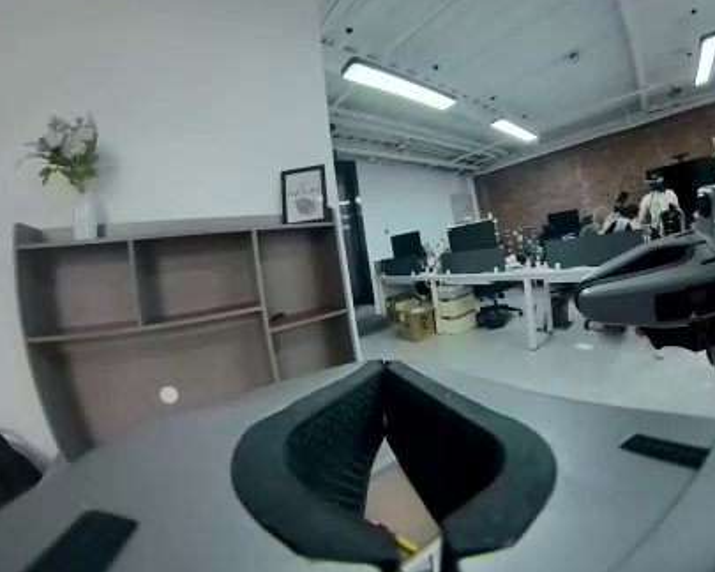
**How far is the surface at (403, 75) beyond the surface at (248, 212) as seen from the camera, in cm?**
85 cm

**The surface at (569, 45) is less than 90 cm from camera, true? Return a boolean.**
False

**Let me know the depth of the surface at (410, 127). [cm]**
311 cm

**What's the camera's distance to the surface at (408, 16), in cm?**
140 cm

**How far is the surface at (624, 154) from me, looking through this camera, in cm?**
290 cm

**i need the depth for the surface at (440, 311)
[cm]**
333 cm

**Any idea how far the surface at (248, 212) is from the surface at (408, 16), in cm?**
206 cm

